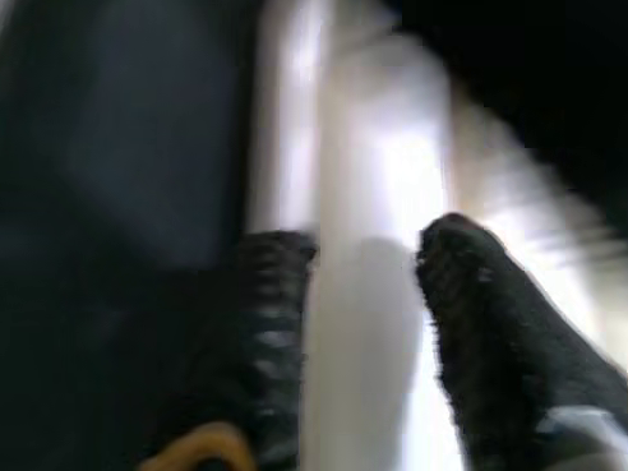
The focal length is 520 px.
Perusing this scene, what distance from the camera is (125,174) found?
144 millimetres

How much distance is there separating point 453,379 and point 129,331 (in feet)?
0.283

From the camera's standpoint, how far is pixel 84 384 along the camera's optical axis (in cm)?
12.4

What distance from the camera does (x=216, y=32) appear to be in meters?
0.169

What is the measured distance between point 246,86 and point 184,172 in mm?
37

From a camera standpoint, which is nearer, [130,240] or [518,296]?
[518,296]

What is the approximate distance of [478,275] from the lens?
7.6cm

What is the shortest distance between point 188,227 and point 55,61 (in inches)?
2.49

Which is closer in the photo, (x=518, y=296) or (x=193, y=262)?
(x=518, y=296)

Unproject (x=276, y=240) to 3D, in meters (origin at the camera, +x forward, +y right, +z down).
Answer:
(0.087, -0.006, 0.001)

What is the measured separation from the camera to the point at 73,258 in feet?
0.434

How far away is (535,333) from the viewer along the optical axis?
0.063 m

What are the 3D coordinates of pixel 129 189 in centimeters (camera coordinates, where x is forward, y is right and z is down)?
(14.3, -5.1, -1.3)

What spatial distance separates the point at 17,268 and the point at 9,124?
4.0 centimetres

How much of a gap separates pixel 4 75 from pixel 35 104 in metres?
0.012

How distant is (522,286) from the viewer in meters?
0.070

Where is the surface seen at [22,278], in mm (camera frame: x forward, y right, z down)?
(127, -71, 10)

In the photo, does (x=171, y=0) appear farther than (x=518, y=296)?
Yes

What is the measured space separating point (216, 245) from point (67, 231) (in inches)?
1.51

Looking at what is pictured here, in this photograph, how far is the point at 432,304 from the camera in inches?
3.60

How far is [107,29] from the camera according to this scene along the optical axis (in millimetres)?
157
